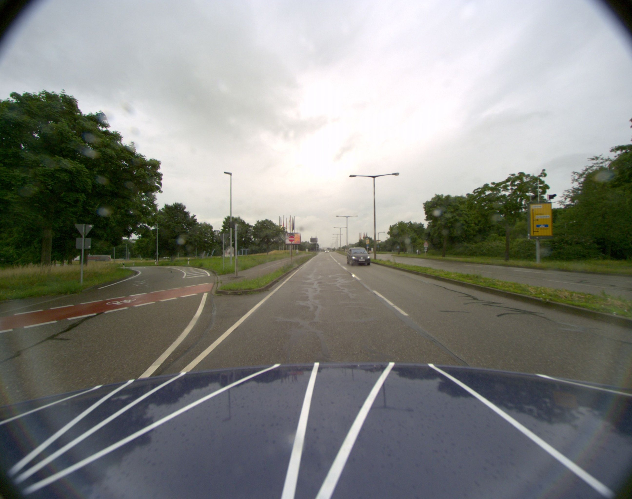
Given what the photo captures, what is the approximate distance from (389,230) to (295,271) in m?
48.6

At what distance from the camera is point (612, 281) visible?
11.1 meters

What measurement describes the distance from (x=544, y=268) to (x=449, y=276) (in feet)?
45.7

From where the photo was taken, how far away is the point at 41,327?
5.65 metres

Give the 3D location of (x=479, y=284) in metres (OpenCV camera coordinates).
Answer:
(5.83, 1.15, 7.96)

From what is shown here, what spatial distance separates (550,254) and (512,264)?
299 inches

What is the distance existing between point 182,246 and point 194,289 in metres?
55.3

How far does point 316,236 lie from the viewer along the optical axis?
79.4m

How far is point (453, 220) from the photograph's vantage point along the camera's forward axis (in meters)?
31.7

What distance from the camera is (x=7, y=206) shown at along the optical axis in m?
10.3

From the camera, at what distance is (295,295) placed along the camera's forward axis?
836cm

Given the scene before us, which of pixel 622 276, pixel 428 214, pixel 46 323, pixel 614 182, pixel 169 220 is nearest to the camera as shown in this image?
pixel 46 323

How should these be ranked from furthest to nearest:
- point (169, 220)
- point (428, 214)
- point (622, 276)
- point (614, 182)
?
point (169, 220), point (428, 214), point (614, 182), point (622, 276)

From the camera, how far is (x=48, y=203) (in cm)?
1342

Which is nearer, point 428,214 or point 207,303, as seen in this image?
point 207,303

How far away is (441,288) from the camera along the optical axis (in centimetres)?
870

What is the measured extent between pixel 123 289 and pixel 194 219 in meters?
51.4

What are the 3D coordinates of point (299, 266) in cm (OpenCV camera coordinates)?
(-172, 146, 2194)

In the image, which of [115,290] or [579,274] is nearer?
[115,290]

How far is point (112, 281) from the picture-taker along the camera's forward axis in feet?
49.9

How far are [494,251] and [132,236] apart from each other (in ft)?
159

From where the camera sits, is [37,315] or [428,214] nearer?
[37,315]

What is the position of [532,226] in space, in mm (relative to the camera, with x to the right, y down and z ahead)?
(18697, -2196, 19264)
